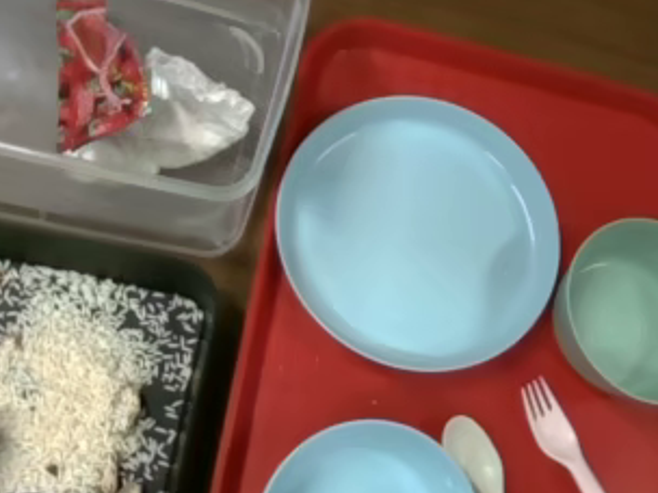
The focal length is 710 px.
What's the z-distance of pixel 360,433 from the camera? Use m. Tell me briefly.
It's 0.381 m away.

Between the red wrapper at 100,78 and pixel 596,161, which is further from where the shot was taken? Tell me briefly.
pixel 596,161

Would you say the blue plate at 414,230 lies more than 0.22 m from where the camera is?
yep

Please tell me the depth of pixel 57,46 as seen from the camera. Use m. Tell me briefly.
It's roughly 0.473 m from the lens.

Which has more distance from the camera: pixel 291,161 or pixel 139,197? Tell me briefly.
It would be pixel 291,161.

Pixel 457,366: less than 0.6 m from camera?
yep

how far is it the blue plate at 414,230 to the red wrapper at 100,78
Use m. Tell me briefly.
I'd say 0.208 m.

